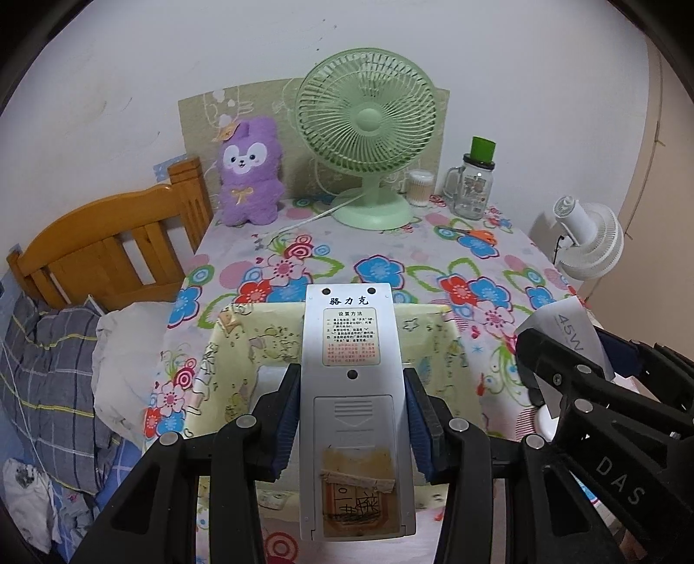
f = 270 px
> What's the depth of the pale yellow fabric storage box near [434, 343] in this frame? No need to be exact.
Roughly 24 centimeters.
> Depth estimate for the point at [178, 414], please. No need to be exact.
Roughly 23 centimeters.
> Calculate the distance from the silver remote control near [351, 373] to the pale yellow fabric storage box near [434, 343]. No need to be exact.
Roughly 15 centimeters.
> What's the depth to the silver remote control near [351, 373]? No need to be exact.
Roughly 11 centimeters.
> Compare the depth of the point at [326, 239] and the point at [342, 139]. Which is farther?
The point at [326, 239].
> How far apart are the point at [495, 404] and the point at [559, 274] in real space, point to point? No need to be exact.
Roughly 36 centimeters.
